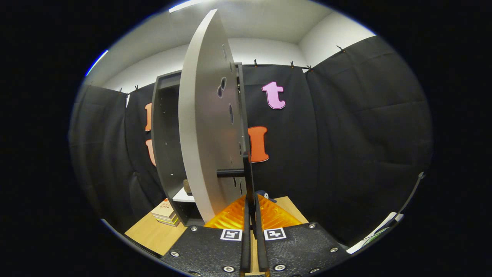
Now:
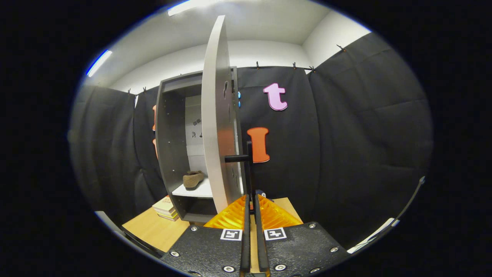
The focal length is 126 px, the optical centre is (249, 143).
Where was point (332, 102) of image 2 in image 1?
[330, 101]
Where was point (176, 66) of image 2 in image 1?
[170, 64]
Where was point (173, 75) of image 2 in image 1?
[168, 71]
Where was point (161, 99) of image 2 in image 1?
[157, 97]
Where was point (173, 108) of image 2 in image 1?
[170, 106]
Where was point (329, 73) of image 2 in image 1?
[327, 72]
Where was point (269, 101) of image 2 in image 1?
[267, 99]
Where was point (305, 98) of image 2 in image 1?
[302, 97]
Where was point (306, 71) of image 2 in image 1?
[304, 70]
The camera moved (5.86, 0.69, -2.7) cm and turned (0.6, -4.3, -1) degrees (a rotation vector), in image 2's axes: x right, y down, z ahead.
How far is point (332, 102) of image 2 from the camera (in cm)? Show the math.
In image 1: (330, 101)
Lens distortion: too large to triangulate
Estimated depth ≈ 79.3 cm
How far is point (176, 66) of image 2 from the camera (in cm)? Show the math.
In image 1: (170, 64)
Lens distortion: too large to triangulate
Estimated depth ≈ 98.1 cm
